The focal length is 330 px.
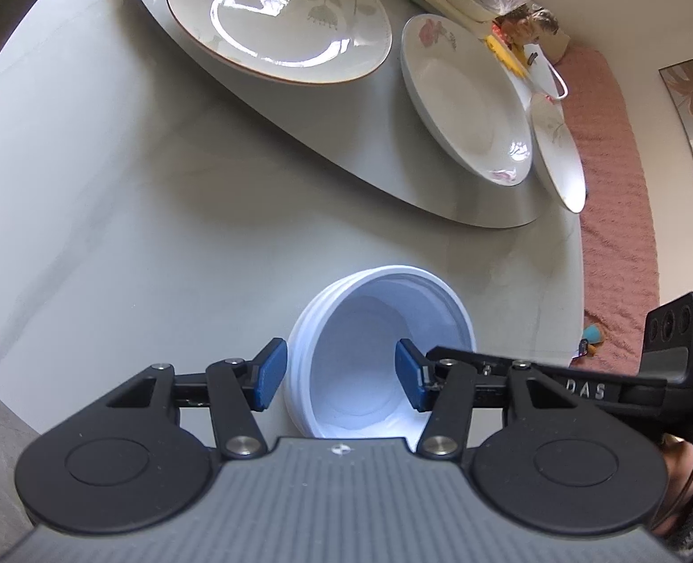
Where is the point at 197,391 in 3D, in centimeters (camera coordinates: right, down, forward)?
(-4.4, 3.3, 9.1)

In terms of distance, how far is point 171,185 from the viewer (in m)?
0.190

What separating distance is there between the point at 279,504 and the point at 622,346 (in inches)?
63.24

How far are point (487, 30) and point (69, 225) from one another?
0.507 m

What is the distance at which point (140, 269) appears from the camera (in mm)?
179

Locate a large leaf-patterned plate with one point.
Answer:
[276, 29]

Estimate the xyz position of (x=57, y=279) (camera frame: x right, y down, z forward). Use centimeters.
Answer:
(-17.4, 0.0, 14.9)

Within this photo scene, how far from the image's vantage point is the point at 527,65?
456 millimetres

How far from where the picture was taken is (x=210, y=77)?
7.99 inches

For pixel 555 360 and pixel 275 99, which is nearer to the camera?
pixel 275 99

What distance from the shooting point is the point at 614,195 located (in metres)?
1.170

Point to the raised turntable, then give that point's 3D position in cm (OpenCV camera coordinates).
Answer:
(387,185), at (3.3, -7.6, 26.1)

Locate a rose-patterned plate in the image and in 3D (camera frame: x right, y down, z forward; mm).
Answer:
(468, 100), at (136, -199, 320)

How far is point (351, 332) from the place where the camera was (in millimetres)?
207

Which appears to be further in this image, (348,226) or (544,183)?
(544,183)

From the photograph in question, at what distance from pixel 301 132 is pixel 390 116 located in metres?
0.089

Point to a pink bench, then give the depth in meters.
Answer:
[618,211], 1.153 meters

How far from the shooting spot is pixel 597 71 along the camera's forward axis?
1.207m

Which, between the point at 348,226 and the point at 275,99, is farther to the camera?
the point at 348,226

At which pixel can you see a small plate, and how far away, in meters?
(556, 153), 0.433 meters

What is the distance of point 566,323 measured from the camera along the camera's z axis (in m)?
0.466

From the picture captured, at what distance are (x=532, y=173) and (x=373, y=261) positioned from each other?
290 millimetres
